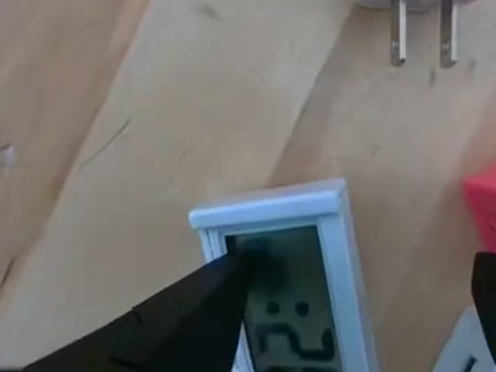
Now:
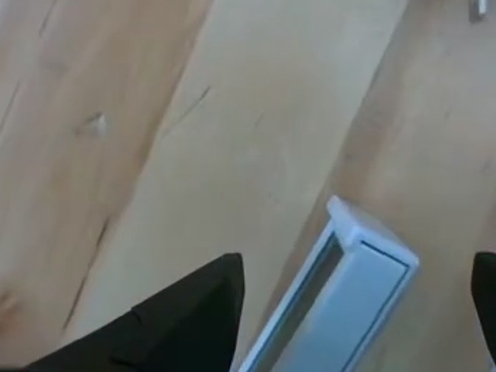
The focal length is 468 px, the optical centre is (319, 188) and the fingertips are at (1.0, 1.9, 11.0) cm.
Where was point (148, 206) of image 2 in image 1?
[60, 244]
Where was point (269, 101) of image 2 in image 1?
[194, 135]
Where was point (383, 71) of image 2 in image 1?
[309, 108]
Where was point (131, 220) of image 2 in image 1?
[40, 260]
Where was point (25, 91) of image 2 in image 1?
out of view
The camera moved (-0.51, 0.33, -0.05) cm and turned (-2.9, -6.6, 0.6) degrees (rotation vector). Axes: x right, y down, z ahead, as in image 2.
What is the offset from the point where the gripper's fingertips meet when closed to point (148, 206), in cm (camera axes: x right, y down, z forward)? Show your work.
Match in image 1: (60, 244)
Lens distortion: small, but the parallax is too slight for a reliable depth
Estimated depth: about 11.7 cm
Right of the camera = (x - centre x) * depth / focal length = (148 - 319) * 11.7 / 468 = -4.3 cm
Down from the camera = (y - centre y) * depth / focal length = (206 - 188) * 11.7 / 468 = 0.5 cm
Offset = (right, down, depth) - fingertips = (-4.3, 0.5, 11.7) - (1.0, 1.9, 11.0) = (-5.3, -1.4, 0.7) cm
Between the fingers? no
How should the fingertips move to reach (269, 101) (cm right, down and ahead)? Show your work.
Match in image 1: (194, 135)
Lens distortion: small
With the camera's turn undone = (194, 135) rotated by (2.9, 6.6, -0.6) degrees = (249, 113)
Parallax in x = 249 - 269 = -20 px
Pixels from centre = 249 - 319 = -70 px
Depth = (focal length * move right - pixels from centre * move ahead) / parallax = (468 * (-0.51) - (-70) * (-0.05)) / (-20) = (-238.68 - 3.5) / (-20) = -242.18 / (-20) = 12.1 cm
Right of the camera = (x - centre x) * depth / focal length = (269 - 319) * 12.1 / 468 = -1.3 cm
Down from the camera = (y - centre y) * depth / focal length = (101 - 188) * 12.1 / 468 = -2.2 cm
Offset = (right, down, depth) - fingertips = (-1.3, -2.2, 12.1) - (1.0, 1.9, 11.0) = (-2.3, -4.1, 1.1) cm
Between the fingers? no
